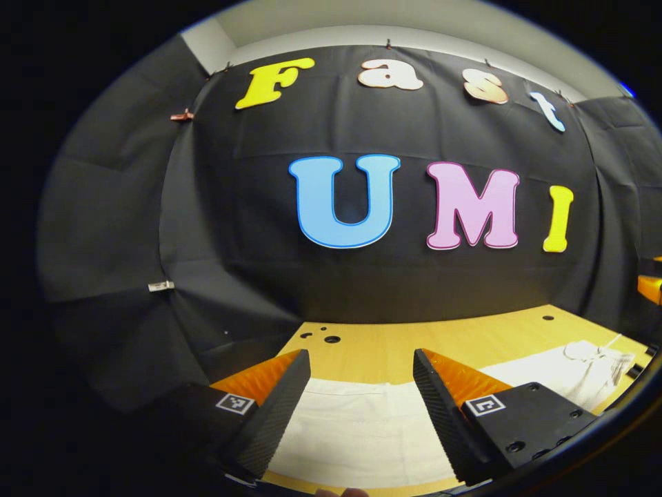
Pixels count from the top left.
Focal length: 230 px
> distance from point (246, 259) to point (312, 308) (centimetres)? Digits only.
31.7
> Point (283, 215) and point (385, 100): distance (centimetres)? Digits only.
56.8
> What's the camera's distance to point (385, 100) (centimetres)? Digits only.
57.6
